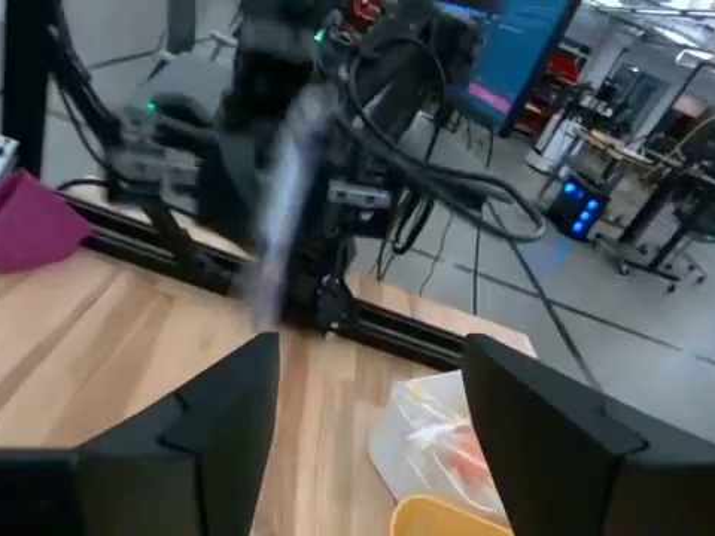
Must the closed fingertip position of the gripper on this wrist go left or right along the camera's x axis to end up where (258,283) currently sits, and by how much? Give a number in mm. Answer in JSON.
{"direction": "left", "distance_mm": 55}

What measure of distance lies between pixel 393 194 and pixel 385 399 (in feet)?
1.050

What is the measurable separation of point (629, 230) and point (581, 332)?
90.52 inches

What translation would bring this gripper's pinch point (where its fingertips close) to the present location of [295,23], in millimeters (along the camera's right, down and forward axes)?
(-45, -181, 208)

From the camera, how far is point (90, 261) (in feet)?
1.838

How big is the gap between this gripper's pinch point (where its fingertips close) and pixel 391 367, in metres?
0.541

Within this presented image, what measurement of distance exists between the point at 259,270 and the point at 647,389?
128.88 inches

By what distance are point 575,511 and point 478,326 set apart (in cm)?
77.4

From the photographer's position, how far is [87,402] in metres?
0.411

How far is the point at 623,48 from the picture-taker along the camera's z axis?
4.750 meters

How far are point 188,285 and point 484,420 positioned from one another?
0.559 meters

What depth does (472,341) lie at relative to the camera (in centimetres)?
10.3

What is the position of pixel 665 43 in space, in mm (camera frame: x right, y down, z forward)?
(2825, -2067, 4618)

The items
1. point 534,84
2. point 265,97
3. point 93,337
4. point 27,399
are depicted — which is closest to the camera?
point 265,97

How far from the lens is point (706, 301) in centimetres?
468.5

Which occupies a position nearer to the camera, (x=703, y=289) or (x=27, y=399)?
(x=27, y=399)

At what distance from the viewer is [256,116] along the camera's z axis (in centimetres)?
30.4

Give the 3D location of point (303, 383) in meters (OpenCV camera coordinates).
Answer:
(-0.062, 0.130, 0.544)

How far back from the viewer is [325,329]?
2.065 ft

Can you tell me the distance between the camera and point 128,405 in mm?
426

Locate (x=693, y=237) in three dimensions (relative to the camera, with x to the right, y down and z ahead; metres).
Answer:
(3.220, -0.293, 4.835)

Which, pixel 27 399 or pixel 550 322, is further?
pixel 550 322

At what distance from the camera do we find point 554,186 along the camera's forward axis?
5150 mm

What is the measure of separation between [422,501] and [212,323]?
0.312m

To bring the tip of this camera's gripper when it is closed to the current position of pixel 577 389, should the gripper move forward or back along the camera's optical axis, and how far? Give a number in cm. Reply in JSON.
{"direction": "back", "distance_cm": 3.1}

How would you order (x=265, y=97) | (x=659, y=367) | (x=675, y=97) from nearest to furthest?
(x=265, y=97), (x=659, y=367), (x=675, y=97)

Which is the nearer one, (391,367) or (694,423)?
(391,367)
